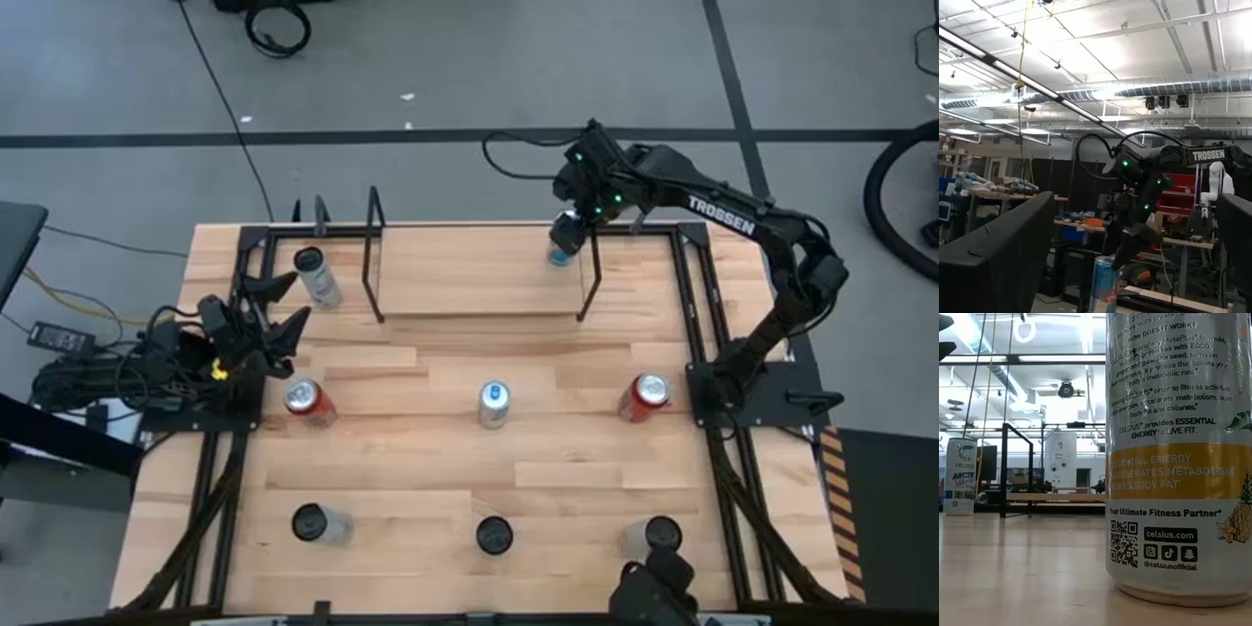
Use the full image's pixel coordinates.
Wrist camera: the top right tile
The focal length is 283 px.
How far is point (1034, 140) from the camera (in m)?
5.389
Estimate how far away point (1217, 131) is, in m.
4.826
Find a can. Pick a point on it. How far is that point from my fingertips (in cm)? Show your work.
Where the fingertips would meet: at (1143, 208), depth ≈ 11.0 cm
Can: at (1104, 282), depth ≈ 52.3 cm
Ahead = object depth − fingertip depth = 52.3 − 11.0 = 41.3 cm
Right of the fingertips ≈ -3.4 cm
Down from the fingertips ≈ 21.1 cm
Total distance = √(ahead² + right² + down²) = √(41.3² + (-3.4)² + 21.1²) = 46.5 cm
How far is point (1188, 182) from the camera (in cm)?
397.6
